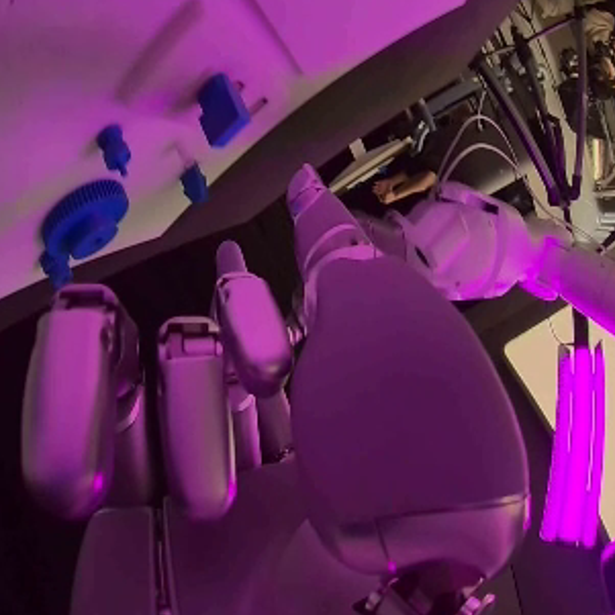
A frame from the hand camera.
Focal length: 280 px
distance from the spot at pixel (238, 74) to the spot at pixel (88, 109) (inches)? Around 3.1 inches.
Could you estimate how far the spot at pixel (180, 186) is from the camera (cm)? 22.9 centimeters from the camera.
